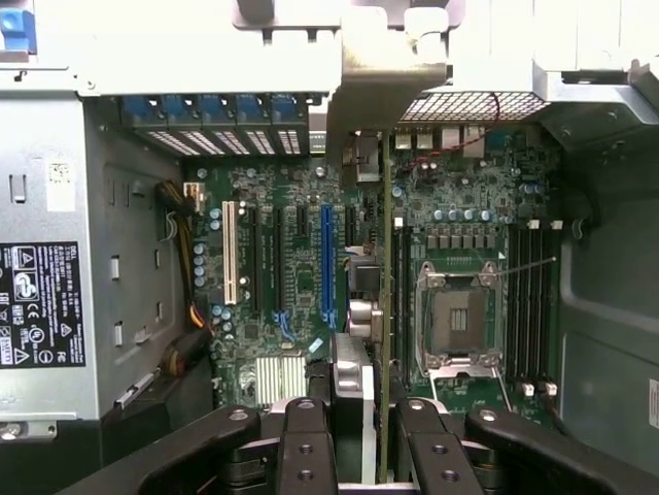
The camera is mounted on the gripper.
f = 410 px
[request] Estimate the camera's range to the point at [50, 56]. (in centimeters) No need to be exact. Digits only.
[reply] 21
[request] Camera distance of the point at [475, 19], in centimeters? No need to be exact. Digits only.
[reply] 36
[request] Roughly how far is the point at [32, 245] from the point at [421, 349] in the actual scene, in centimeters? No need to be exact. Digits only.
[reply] 29
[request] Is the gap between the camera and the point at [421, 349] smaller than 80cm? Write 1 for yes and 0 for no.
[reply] 1
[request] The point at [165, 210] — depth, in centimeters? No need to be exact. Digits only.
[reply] 30
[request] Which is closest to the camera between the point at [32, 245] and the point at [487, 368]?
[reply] point at [32, 245]
